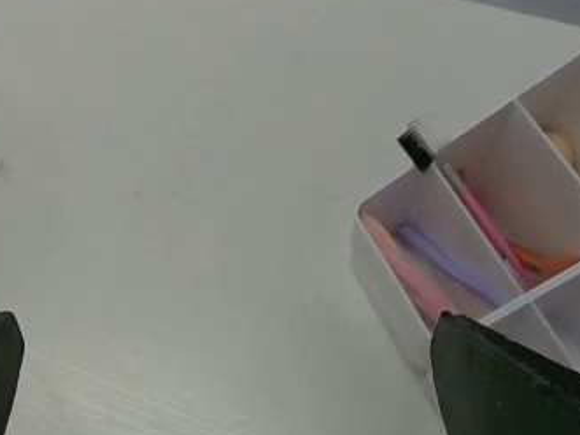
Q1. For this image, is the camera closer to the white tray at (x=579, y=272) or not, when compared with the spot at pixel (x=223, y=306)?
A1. Yep.

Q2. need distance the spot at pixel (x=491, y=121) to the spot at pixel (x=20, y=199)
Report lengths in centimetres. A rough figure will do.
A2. Just about 32 centimetres.

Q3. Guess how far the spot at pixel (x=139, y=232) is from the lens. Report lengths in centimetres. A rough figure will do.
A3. 48 centimetres from the camera.

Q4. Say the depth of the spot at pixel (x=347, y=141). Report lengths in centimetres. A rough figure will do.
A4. 51 centimetres.

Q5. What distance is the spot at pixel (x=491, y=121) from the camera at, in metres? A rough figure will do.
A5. Estimated at 0.39 metres.

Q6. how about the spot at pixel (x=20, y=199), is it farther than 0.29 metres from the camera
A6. Yep.

